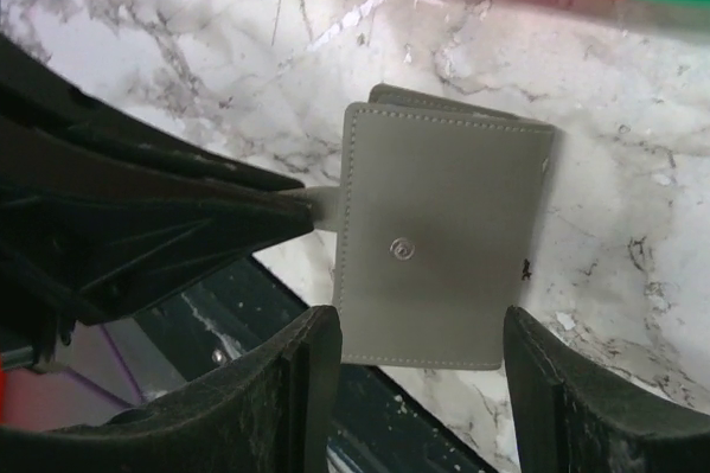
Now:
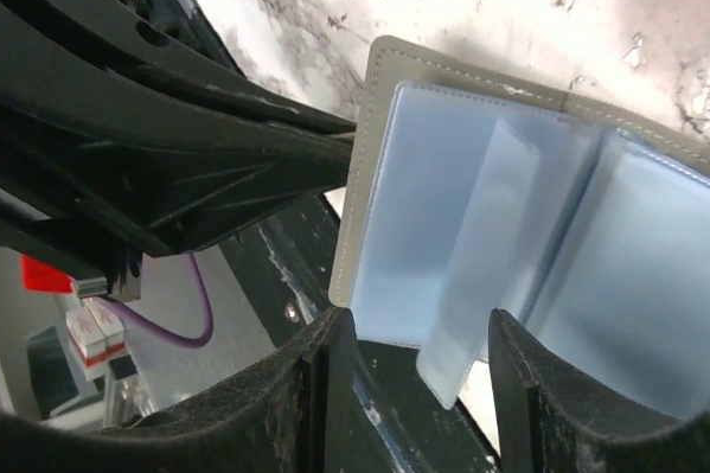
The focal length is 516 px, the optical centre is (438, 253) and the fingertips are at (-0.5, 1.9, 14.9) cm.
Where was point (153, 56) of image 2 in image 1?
[83, 117]
